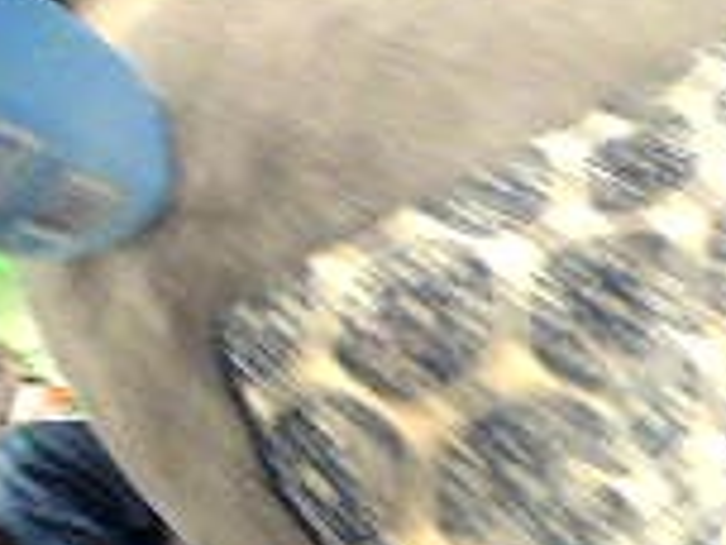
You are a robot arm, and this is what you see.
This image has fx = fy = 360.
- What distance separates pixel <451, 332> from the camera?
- 8.3 centimeters.
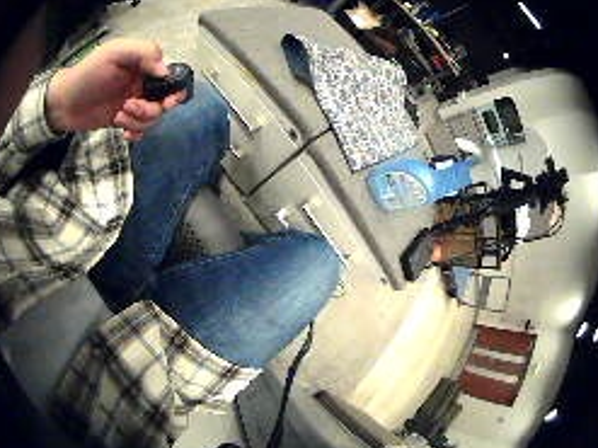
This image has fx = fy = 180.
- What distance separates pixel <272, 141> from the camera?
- 35.8 centimeters.
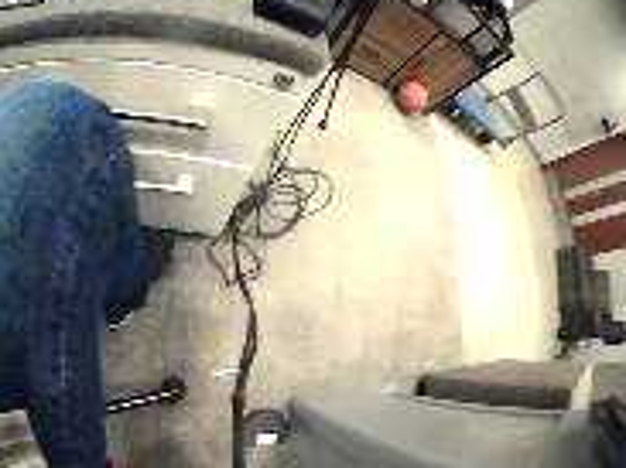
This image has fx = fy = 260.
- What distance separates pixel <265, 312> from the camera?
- 57.7 centimeters.
